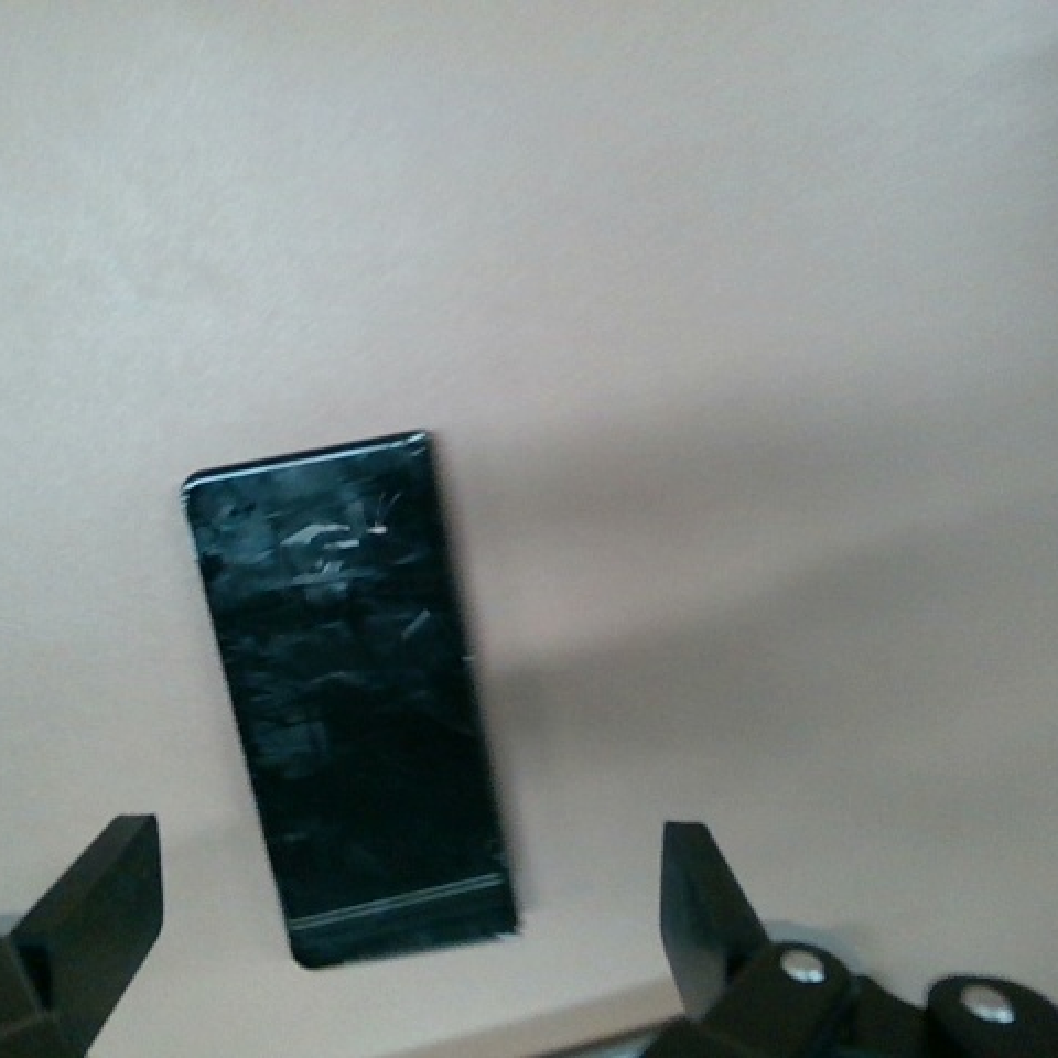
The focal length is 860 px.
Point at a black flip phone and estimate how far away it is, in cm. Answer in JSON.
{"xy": [320, 545], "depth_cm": 24.0}
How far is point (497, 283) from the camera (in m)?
0.237
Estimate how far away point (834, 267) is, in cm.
23.9
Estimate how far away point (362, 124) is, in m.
0.228
